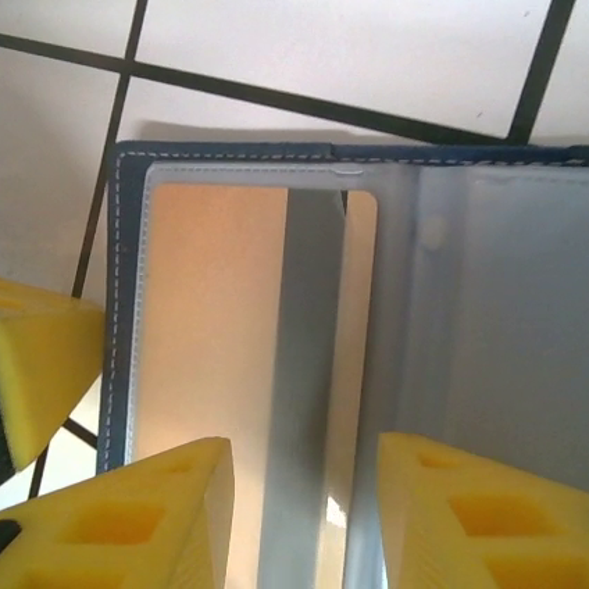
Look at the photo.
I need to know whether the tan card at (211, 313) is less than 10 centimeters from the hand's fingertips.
yes
